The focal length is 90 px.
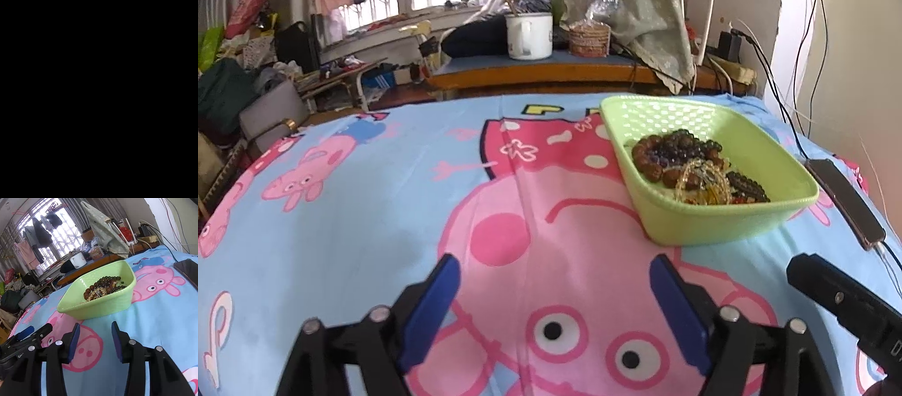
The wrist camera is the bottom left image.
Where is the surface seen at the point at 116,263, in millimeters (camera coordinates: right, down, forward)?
(52, -98, 259)

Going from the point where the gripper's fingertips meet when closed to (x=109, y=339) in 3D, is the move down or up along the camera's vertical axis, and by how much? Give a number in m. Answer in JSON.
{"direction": "down", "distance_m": 0.024}

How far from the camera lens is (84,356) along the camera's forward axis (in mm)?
126

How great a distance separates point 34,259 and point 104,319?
1988mm

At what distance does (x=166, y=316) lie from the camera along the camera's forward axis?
113 millimetres

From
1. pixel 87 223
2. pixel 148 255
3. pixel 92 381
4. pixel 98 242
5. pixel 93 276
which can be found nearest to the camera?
pixel 92 381

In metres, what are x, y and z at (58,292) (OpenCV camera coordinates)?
(-0.228, -0.025, 0.488)

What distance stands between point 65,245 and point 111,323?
2214 millimetres

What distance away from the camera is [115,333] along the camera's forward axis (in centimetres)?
9.7

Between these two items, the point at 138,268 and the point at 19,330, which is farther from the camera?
the point at 19,330

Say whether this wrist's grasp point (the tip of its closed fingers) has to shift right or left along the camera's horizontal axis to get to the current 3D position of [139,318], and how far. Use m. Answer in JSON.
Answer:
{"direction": "right", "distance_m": 0.069}

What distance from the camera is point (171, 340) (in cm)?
8.4

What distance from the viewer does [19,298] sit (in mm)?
1321

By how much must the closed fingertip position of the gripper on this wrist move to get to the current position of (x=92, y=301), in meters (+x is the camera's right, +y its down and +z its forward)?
(-0.007, -0.035, 0.014)

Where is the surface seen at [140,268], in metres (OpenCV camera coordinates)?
(0.134, -0.092, 0.269)

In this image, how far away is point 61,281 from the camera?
0.564 m

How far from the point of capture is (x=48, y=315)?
0.314 meters

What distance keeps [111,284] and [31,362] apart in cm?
22.3

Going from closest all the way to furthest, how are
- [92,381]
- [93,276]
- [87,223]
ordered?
[92,381] < [93,276] < [87,223]

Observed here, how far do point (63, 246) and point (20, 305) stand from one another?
62.34 inches

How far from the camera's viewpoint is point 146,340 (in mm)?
104

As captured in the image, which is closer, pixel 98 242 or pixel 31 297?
pixel 98 242

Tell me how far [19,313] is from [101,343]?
6.280 ft

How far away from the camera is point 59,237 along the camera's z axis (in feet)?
5.545

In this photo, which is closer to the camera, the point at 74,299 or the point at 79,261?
the point at 74,299

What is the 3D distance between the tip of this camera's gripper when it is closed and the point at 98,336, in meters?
0.032

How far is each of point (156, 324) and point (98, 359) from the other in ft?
0.329
